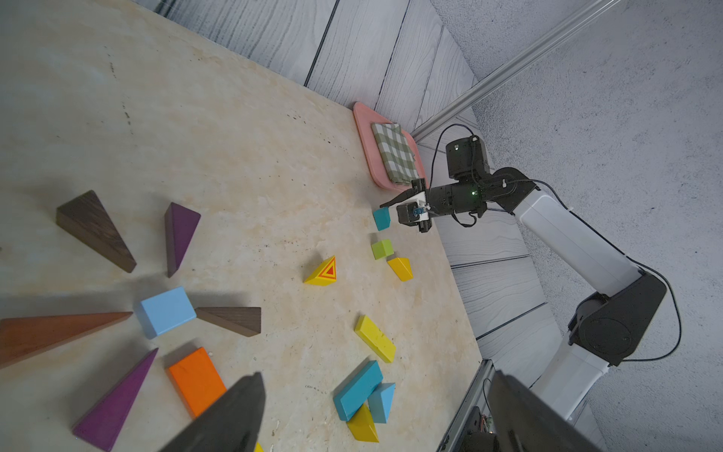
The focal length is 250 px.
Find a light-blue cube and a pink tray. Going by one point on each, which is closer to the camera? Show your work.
Light-blue cube: at (169, 309), depth ≈ 21.3 cm
Pink tray: at (365, 115), depth ≈ 65.5 cm
Depths: 21.3 < 65.5
Answer: light-blue cube
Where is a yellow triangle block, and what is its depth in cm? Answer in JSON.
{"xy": [322, 277], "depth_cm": 35.5}
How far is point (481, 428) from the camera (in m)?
0.54
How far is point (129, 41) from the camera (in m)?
0.28
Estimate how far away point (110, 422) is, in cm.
17.3
